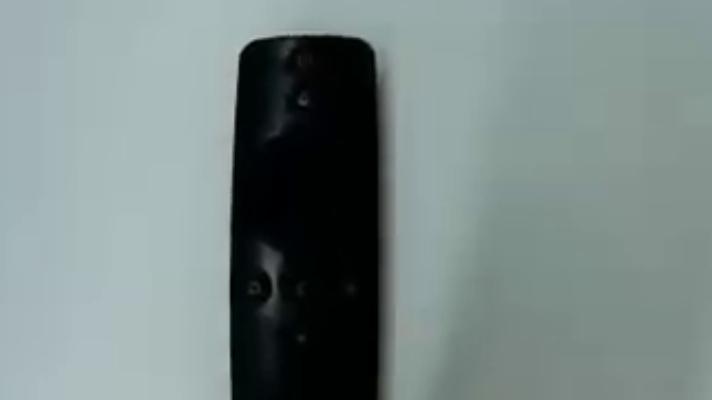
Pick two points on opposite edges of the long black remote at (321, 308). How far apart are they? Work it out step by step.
True size ≈ 3.6 cm
Opposite edges: (231, 308), (379, 308)
Apparent size = 379 - 231 = 148 px
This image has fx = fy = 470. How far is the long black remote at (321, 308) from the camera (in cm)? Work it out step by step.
Depth = focal length · true size / apparent size = 470 · 3.6 / 148 = 11.4 cm
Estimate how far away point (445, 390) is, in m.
0.125
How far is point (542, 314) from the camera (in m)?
0.125
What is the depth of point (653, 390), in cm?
12.0
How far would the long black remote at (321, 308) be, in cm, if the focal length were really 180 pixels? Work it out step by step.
Depth = focal length · true size / apparent size = 180 · 3.6 / 148 = 4.4 cm
